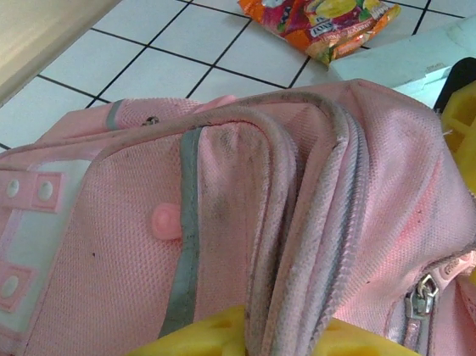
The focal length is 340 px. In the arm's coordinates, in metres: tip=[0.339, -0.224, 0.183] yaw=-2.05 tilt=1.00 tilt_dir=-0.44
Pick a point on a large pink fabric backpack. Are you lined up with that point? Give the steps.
Large pink fabric backpack: at (322, 205)
Where the gripper would land if lowered vertically: (268, 327)
Gap right in the picture ≈ 0.014 m
Gap up in the picture ≈ 0.019 m
Picture right, in the arm's axes = (cos(yaw), sin(yaw)) = (cos(-2.05), sin(-2.05)) = (-0.461, -0.887)
Picture up, in the arm's axes = (-sin(yaw), cos(yaw)) = (0.887, -0.461)
Move = gap right × picture right + gap up × picture up = 0.014 × (-0.461, -0.887) + 0.019 × (0.887, -0.461) = (0.010, -0.021) m
New position = tip + move = (0.339, -0.224) + (0.010, -0.021) = (0.349, -0.245) m
Length of the move = √(0.010² + (-0.021)²) = 0.023 m
Lined up (within 0.02 m)? 0.023 ≥ 0.02, so no
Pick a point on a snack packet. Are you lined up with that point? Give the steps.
Snack packet: at (327, 30)
Where the gripper would land if lowered vertically: (268, 327)
Gap right in the picture ≈ 0.062 m
Gap up in the picture ≈ 0.341 m
Picture right, in the arm's axes = (cos(yaw), sin(yaw)) = (cos(-2.05), sin(-2.05)) = (-0.461, -0.887)
Picture up, in the arm's axes = (-sin(yaw), cos(yaw)) = (0.887, -0.461)
Move = gap right × picture right + gap up × picture up = 0.062 × (-0.461, -0.887) + 0.341 × (0.887, -0.461) = (0.274, -0.212) m
New position = tip + move = (0.339, -0.224) + (0.274, -0.212) = (0.613, -0.436) m
Length of the move = √(0.274² + (-0.212)²) = 0.346 m
Lined up (within 0.02 m)? 0.346 ≥ 0.02, so no
